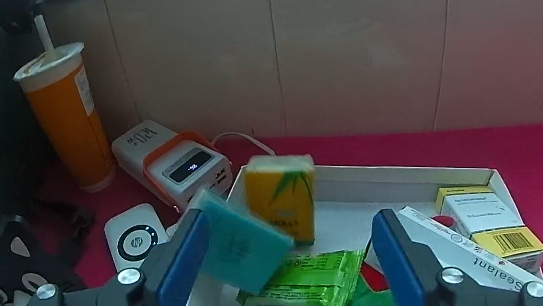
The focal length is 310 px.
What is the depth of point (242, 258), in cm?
17.3
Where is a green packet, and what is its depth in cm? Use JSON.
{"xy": [314, 277], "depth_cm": 18.3}
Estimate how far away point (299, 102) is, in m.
0.36
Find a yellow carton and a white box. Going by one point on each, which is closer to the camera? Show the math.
Yellow carton: pixel (281, 197), depth ≈ 20.9 cm
White box: pixel (394, 177), depth ≈ 26.6 cm
Depths: 20.9 < 26.6
Closer to the camera: yellow carton
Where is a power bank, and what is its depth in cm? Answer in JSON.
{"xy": [179, 167], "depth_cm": 28.3}
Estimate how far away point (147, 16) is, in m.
0.30
